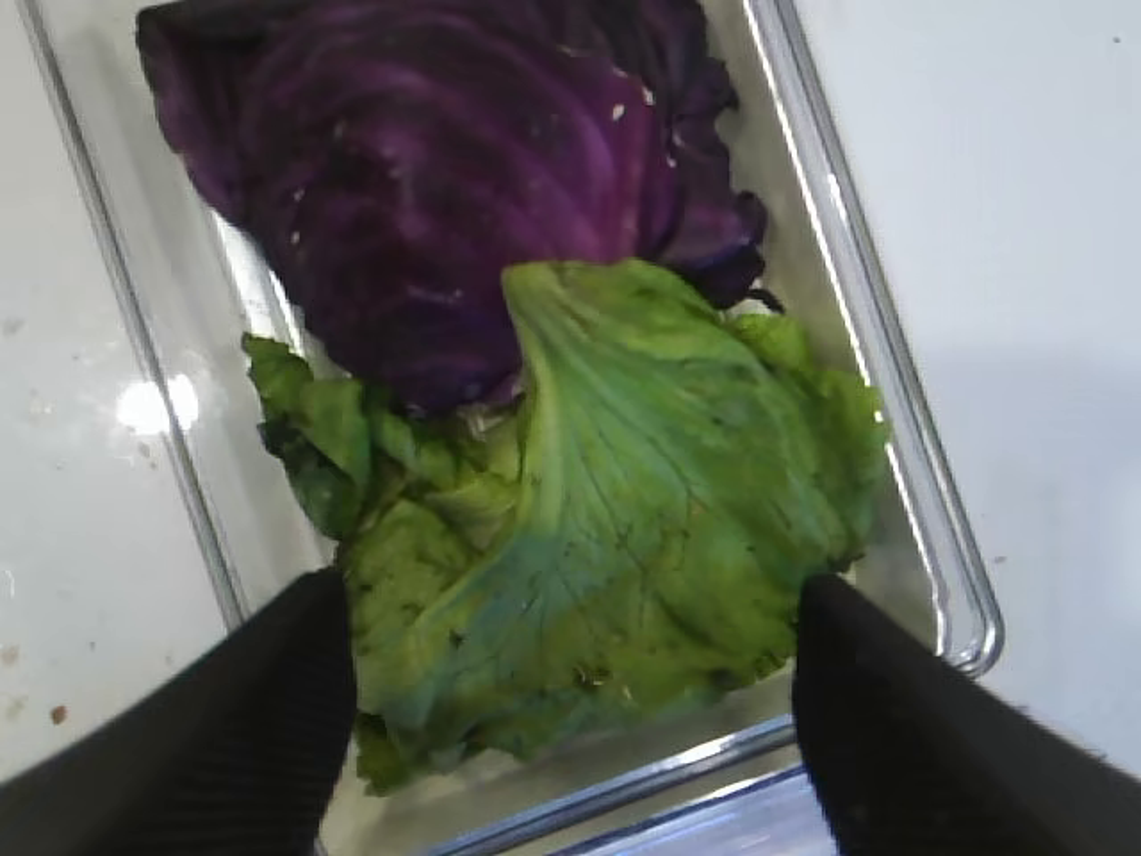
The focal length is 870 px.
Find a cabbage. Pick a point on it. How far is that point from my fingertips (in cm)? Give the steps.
Where the fingertips would meet: pixel (574, 641), depth: about 11.9 cm
Cabbage: pixel (402, 150), depth: about 16.5 cm
Ahead = object depth - fingertip depth = 16.5 - 11.9 = 4.6 cm
Right of the fingertips: about -3.3 cm
Down from the fingertips: about -8.0 cm
Total distance = sqrt(ahead^2 + right^2 + down^2) = sqrt(4.6^2 + (-3.3)^2 + (-8.0)^2) = 9.8 cm
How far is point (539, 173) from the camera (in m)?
0.171
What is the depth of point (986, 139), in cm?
22.1
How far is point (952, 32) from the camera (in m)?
0.221
